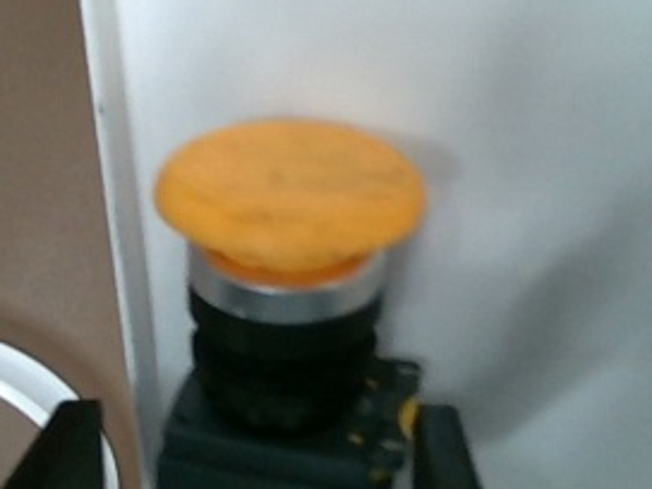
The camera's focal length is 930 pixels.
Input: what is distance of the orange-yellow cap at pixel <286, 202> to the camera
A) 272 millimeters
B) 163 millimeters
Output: B
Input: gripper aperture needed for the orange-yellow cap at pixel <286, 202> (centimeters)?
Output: 3.1 centimeters
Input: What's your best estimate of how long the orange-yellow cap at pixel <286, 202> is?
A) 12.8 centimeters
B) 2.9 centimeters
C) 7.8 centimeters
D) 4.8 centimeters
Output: D
